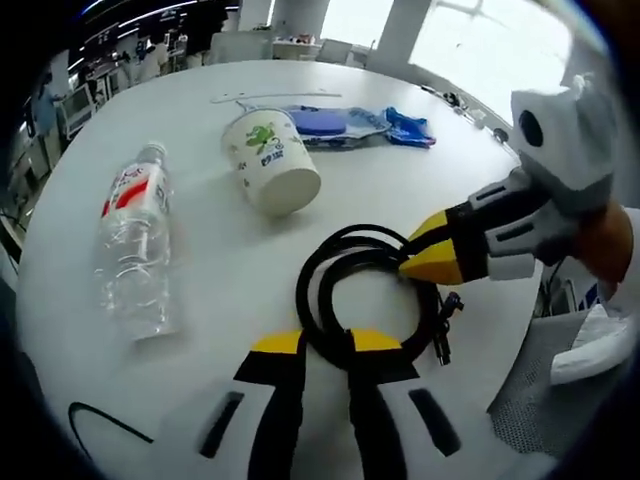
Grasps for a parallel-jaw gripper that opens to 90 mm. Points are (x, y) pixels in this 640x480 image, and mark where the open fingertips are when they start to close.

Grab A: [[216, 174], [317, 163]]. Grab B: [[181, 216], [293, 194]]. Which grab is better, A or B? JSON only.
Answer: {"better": "A", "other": "finger_hits_object"}

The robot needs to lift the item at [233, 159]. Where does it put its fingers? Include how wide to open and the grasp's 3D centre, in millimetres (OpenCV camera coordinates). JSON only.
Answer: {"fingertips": [[220, 169], [309, 153]], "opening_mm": 80, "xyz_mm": [-49, -65, 163]}

